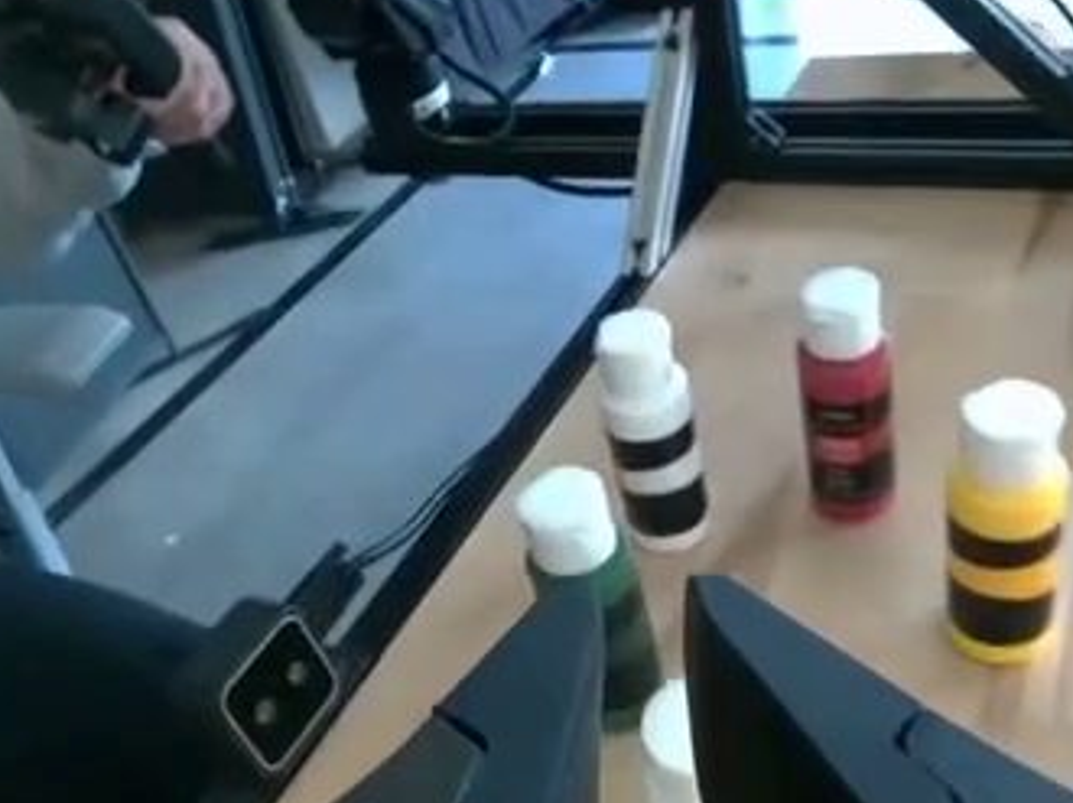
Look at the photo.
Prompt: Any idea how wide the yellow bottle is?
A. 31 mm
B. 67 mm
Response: A

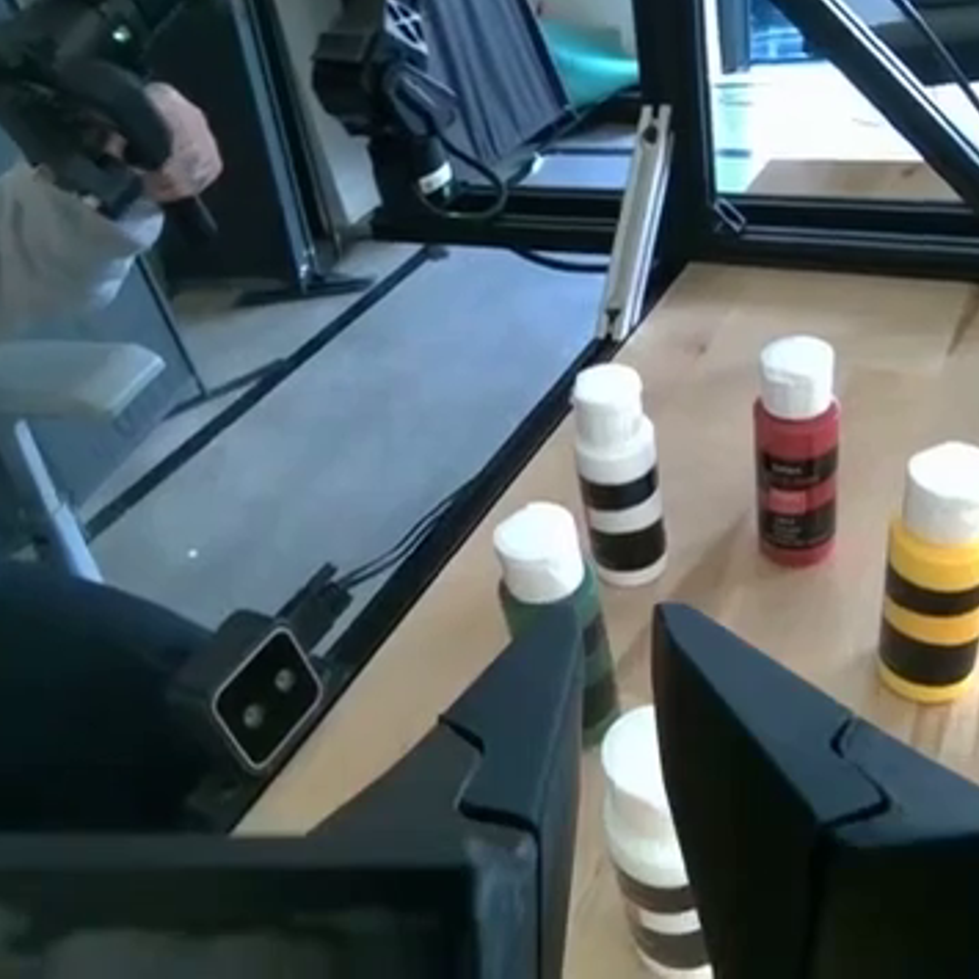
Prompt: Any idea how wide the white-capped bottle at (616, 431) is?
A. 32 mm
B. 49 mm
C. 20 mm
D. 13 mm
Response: A

